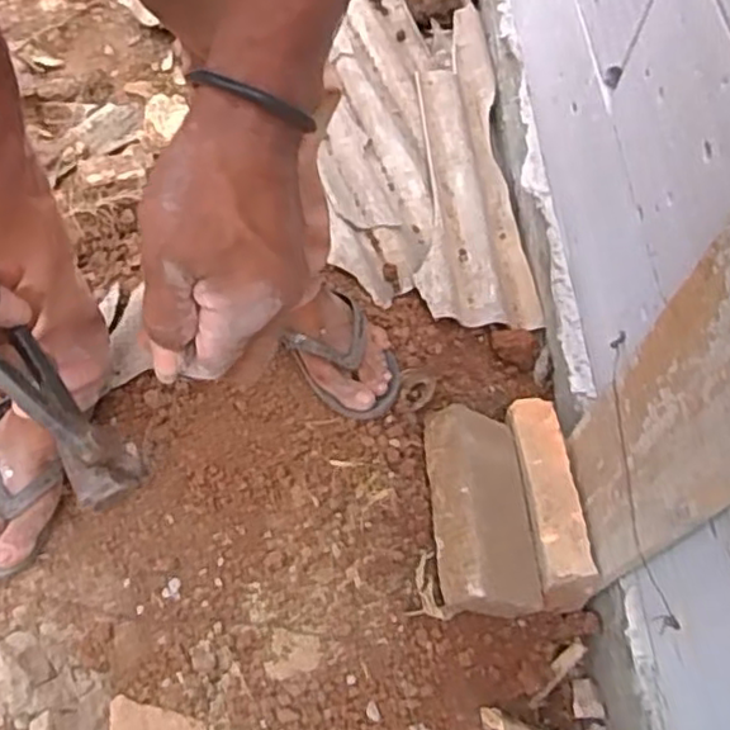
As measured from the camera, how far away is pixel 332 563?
772 millimetres

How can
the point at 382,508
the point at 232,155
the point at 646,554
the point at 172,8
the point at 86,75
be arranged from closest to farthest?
the point at 232,155 → the point at 172,8 → the point at 646,554 → the point at 382,508 → the point at 86,75

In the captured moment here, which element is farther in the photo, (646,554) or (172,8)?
(646,554)

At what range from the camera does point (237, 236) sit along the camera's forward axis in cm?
31.0

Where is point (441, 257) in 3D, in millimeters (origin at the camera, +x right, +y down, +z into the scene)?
(100, -141, 1022)

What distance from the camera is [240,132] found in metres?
0.307

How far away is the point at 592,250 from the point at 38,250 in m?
0.566

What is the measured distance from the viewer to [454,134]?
114.0 centimetres

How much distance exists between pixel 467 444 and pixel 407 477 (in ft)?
0.243

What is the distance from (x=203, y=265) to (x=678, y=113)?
50.9 centimetres

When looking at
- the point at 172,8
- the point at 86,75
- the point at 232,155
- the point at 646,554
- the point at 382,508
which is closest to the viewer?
the point at 232,155

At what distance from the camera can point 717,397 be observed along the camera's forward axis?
572 mm

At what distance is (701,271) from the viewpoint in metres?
0.598

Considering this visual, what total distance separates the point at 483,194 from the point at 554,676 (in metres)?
0.628

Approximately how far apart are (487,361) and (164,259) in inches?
29.05

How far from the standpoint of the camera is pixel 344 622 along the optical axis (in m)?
0.743

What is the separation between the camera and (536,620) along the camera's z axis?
2.742 feet

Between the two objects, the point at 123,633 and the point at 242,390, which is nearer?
the point at 123,633

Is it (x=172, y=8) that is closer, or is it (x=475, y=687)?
(x=172, y=8)

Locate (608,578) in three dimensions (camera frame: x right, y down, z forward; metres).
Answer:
(0.236, 0.206, 0.776)

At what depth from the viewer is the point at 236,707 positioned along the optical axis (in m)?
0.692

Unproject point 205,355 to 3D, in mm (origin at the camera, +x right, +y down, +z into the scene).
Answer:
(-69, -4, 336)

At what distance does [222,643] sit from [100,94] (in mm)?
786
